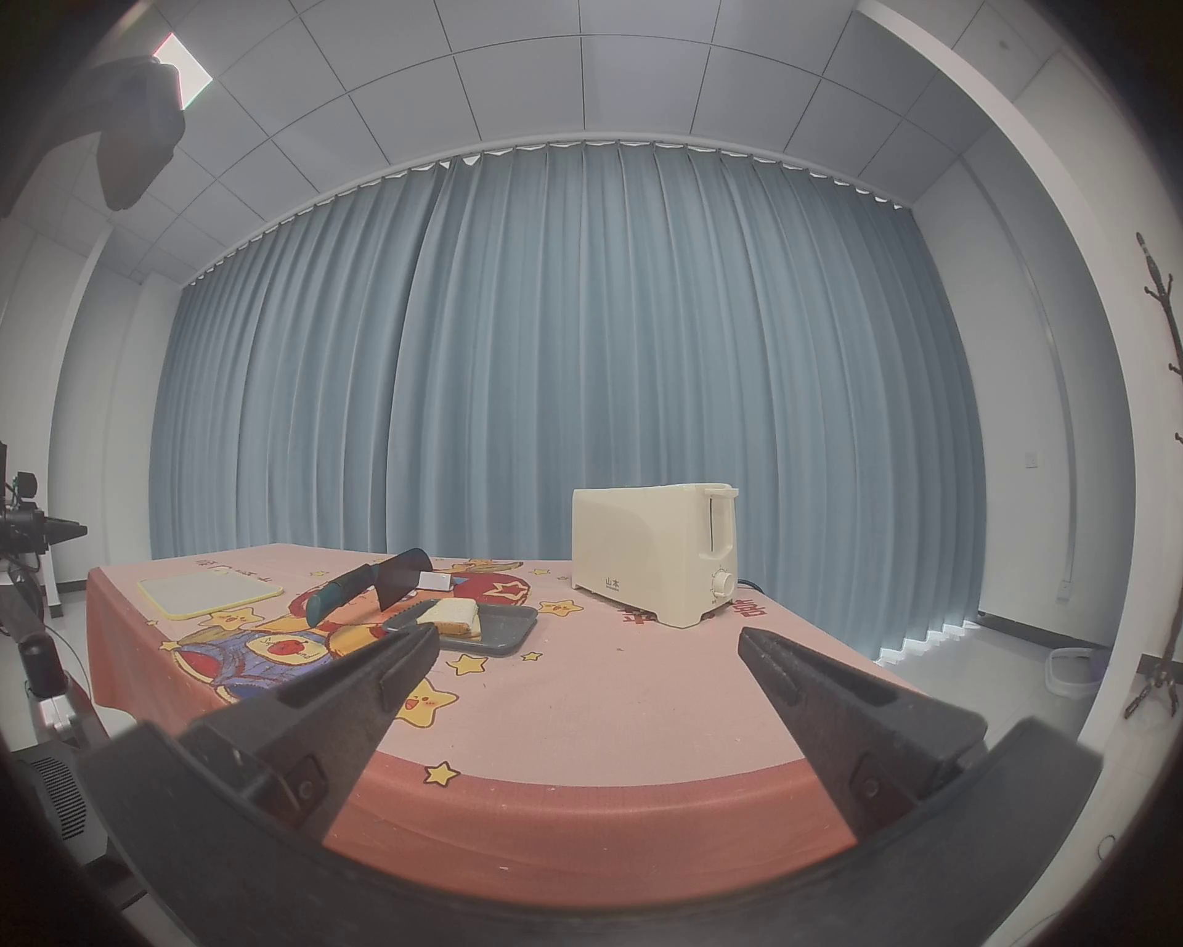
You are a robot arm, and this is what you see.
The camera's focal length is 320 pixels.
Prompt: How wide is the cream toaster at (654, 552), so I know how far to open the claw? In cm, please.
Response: Just about 14.9 cm.

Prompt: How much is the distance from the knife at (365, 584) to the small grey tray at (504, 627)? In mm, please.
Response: About 172 mm apart.

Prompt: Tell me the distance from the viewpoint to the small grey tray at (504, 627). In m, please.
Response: The small grey tray at (504, 627) sits about 0.323 m away.

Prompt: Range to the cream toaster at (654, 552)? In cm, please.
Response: Approximately 35.5 cm.

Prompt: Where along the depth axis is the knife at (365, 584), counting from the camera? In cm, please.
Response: Estimated at 31.3 cm.

